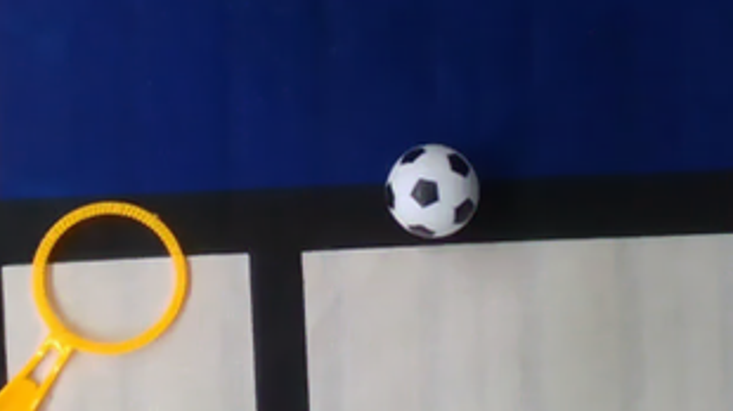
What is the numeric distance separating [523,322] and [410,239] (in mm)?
55

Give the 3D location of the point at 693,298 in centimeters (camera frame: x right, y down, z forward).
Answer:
(12.9, 3.7, 42.7)

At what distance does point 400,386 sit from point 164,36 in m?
0.166

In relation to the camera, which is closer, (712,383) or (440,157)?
(440,157)

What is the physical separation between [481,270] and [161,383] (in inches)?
5.24

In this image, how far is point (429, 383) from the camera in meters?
0.424

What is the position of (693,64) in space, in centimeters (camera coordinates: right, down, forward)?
(12.9, -5.6, 42.4)

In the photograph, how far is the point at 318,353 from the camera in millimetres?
422

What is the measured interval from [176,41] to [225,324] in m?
0.113

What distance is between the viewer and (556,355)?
1.397ft

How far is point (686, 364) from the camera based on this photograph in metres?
0.428

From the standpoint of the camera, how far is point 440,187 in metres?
0.389

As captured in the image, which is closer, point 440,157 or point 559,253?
point 440,157

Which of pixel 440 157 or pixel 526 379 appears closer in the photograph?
pixel 440 157

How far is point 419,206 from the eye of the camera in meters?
0.391

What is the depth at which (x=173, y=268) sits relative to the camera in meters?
0.419

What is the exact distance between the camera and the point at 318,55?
41.7 centimetres

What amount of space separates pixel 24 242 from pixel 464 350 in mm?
178

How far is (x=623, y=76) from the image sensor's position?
42.3cm

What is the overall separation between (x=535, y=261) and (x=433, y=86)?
80 millimetres

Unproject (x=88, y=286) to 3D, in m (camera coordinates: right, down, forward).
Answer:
(-0.109, 0.032, 0.418)
